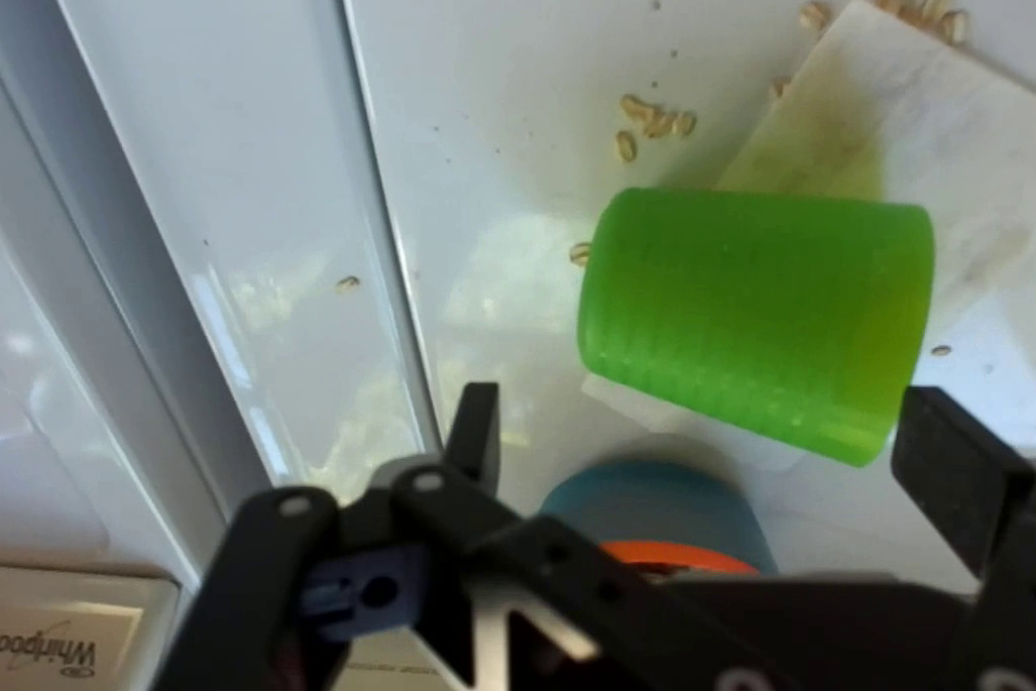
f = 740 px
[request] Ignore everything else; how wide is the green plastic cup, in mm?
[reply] 83mm
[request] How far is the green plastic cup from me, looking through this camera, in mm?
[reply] 181mm
